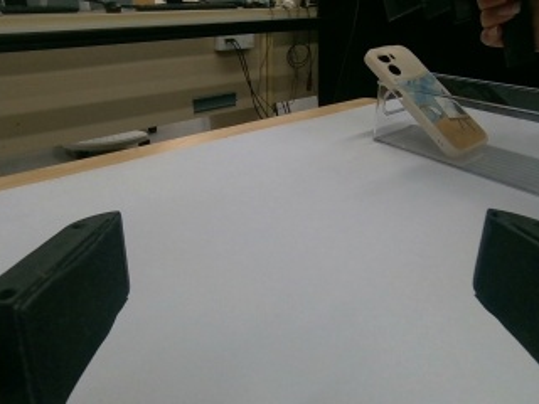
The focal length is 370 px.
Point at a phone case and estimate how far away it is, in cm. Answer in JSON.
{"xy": [455, 132], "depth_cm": 40.8}
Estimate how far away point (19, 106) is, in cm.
121.4
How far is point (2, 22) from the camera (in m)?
1.078
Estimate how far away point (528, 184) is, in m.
0.347
